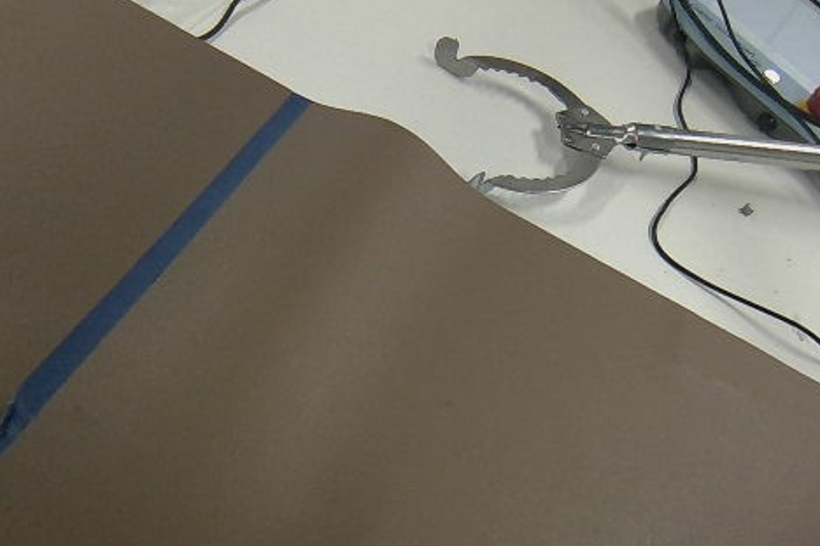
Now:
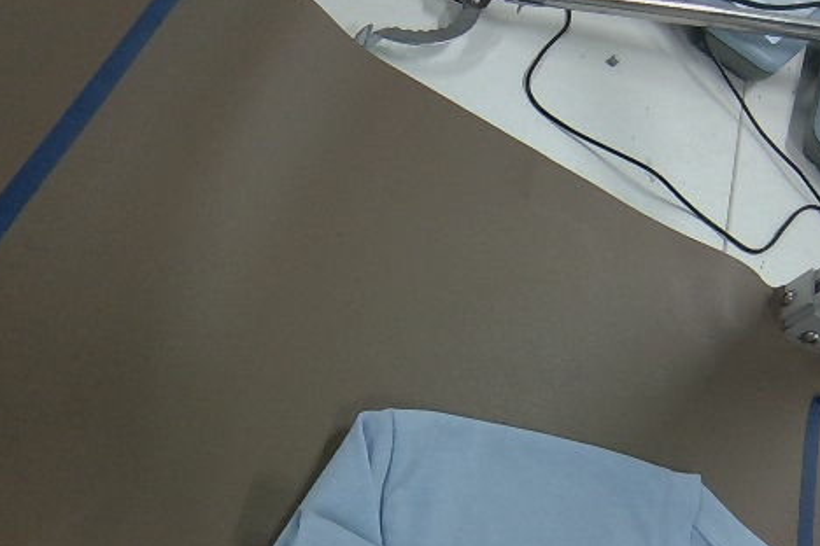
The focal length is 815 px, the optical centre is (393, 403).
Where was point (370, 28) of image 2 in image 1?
[483, 176]
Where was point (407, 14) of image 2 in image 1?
[521, 163]
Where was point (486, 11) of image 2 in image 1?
[607, 159]
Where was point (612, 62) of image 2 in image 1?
[746, 211]
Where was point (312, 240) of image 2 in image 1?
[417, 411]
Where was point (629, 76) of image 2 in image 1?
[766, 225]
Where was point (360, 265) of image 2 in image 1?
[474, 441]
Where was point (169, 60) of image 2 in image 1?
[261, 205]
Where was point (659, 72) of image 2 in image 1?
[799, 221]
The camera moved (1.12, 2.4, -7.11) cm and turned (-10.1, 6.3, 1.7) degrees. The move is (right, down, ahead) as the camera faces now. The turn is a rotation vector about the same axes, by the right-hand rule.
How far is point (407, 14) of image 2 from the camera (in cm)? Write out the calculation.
In image 1: (521, 163)
Lens distortion: small
With the camera's turn undone = (521, 163) rotated by (10.1, -6.3, -1.7) degrees = (426, -2)
Disparity in x = 426 - 407 = 19 px
Pixels from centre = 426 - 393 = 33 px
Depth = (focal length * move right - pixels from centre * move ahead) / disparity = (815 * 1.12 - 33 * (-7.11)) / 19 = (912.8 - (-234.63)) / 19 = 1147.43 / 19 = 60.4 cm
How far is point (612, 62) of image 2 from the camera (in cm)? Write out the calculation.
In image 1: (746, 211)
Lens distortion: small
With the camera's turn undone = (746, 211) rotated by (10.1, -6.3, -1.7) degrees = (653, 53)
Disparity in x = 653 - 612 = 41 px
Pixels from centre = 653 - 393 = 260 px
Depth = (focal length * move right - pixels from centre * move ahead) / disparity = (815 * 1.12 - 260 * (-7.11)) / 41 = (912.8 - (-1848.6)) / 41 = 2761.4 / 41 = 67.4 cm
